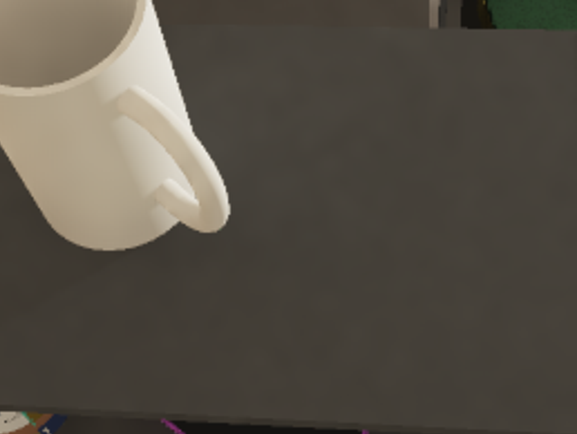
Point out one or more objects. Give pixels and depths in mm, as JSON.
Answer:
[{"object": "mug", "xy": [83, 124], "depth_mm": 362}]

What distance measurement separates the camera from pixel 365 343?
0.41 metres

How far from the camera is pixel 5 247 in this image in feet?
1.46

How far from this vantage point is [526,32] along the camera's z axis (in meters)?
0.47

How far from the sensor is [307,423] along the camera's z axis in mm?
407

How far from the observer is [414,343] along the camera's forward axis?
0.41 meters
